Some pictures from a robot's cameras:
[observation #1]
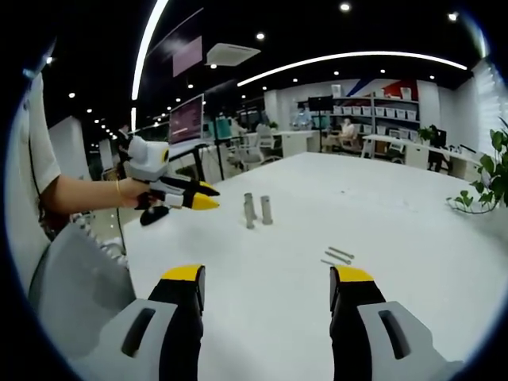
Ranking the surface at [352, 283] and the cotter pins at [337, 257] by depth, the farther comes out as the cotter pins at [337, 257].
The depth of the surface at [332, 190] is 0.51 m.
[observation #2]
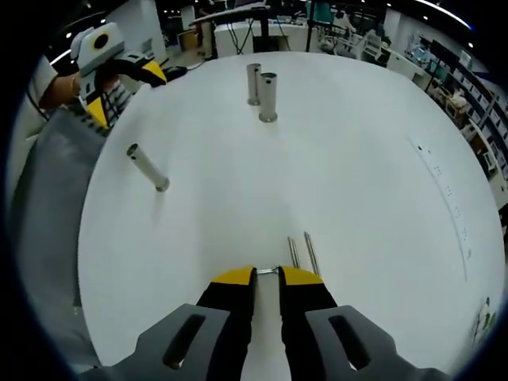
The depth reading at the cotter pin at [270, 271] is 0.12 m.
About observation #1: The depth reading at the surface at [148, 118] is 4.08 m.
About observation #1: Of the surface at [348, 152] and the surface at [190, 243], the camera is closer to the surface at [190, 243].
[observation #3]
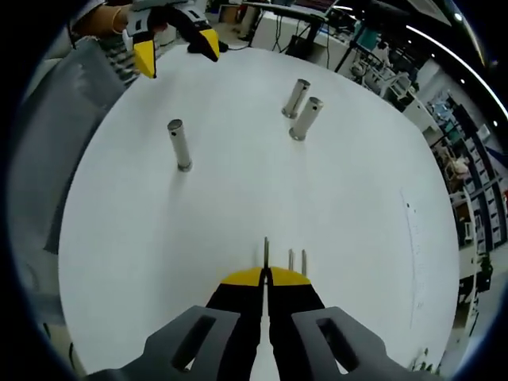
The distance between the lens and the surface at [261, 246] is 0.16 m.
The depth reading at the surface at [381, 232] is 0.20 m.
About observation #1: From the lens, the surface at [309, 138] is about 3.79 m away.
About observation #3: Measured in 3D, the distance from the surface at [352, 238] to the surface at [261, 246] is 0.12 m.
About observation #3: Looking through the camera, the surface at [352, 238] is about 0.19 m away.
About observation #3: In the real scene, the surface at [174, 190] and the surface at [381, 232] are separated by 0.28 m, point to point.
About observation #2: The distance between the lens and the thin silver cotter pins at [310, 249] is 0.13 m.
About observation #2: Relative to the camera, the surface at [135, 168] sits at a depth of 0.18 m.
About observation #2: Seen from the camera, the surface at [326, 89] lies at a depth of 0.26 m.
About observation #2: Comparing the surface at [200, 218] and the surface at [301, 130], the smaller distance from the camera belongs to the surface at [200, 218].
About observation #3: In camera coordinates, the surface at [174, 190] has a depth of 0.16 m.
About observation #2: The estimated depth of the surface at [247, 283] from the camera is 0.09 m.
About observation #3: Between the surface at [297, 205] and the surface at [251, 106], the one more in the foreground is the surface at [297, 205].
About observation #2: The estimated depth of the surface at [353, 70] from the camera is 0.34 m.
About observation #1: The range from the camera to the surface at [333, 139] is 4.04 m.
